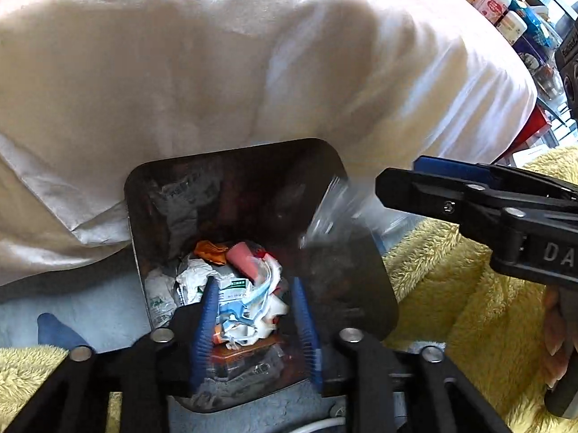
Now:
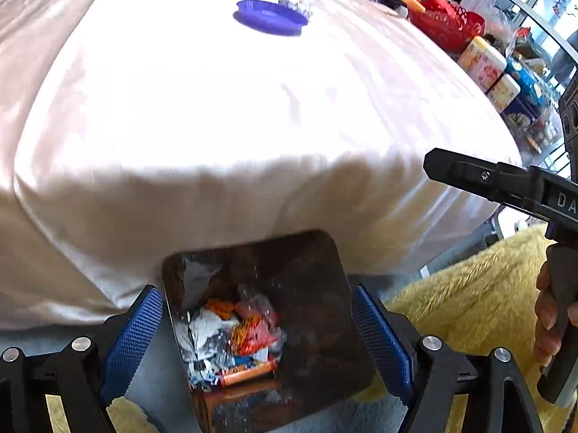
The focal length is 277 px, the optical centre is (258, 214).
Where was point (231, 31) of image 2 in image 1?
out of view
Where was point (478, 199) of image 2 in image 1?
[497, 117]
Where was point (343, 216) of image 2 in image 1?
[347, 103]
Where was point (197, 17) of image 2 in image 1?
out of view
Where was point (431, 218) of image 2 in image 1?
[448, 133]
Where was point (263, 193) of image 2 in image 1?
[235, 30]
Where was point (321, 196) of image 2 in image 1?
[316, 52]
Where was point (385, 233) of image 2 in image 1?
[398, 143]
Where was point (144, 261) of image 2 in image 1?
[99, 166]
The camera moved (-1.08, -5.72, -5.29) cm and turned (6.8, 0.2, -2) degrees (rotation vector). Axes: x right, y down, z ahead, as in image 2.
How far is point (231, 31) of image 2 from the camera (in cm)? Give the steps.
In image 1: out of view, so can't triangulate
Depth ≈ 20.6 cm
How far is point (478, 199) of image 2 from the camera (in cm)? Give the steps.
In image 1: (497, 117)
Lens distortion: too large to triangulate
Depth ≈ 29.2 cm
